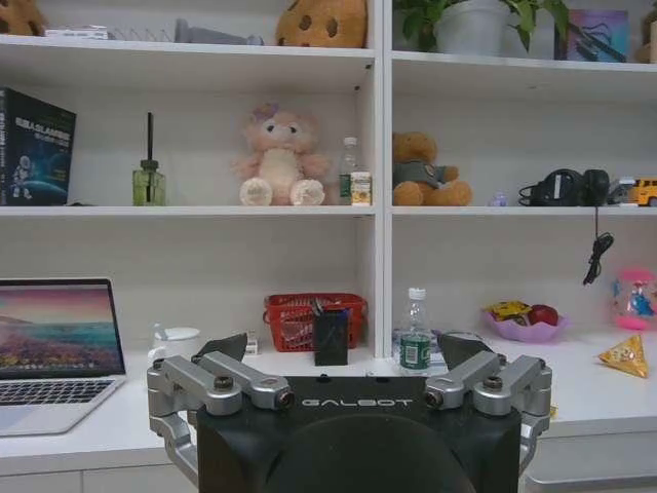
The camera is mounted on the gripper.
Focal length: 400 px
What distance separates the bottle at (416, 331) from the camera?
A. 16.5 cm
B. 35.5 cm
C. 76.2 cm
C. 76.2 cm
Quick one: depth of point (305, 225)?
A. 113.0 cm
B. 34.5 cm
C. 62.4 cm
A. 113.0 cm
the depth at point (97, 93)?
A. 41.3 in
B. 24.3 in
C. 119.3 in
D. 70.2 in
A. 41.3 in
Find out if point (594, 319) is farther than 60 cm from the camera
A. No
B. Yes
B. Yes
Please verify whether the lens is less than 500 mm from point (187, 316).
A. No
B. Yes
A. No
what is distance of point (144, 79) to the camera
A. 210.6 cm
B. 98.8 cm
B. 98.8 cm
